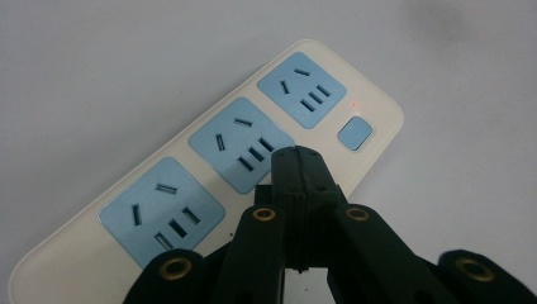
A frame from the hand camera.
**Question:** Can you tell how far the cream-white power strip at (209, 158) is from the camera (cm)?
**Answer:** About 11.2cm.

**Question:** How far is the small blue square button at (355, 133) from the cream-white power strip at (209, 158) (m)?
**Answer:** About 0.068m.

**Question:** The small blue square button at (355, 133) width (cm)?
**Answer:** About 1.2cm.

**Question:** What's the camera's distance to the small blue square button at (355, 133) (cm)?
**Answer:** About 12.9cm.

